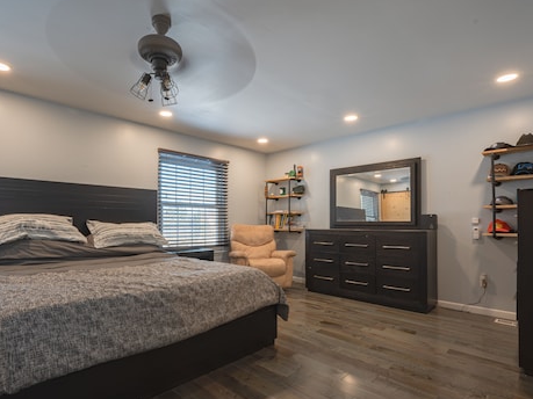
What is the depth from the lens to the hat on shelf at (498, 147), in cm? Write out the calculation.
Opposite edges: (484, 149), (513, 145)
Physical span parallel to the image plane: about 31.9 cm
Span in the image = sqrt((513 - 484)^2 + (149 - 145)^2) = 29 px
Focal length: about 300 px
Distance from the camera = focal length * physical span / span in the image = 300 * 31.9 / 29 = 330.0 cm
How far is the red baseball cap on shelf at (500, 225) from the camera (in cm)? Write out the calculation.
Opposite edges: (487, 229), (513, 228)
Physical span parallel to the image plane: about 27.9 cm
Span in the image = sqrt((513 - 487)^2 + (229 - 228)^2) = 26 px
Distance from the camera = focal length * physical span / span in the image = 300 * 27.9 / 26 = 321.9 cm
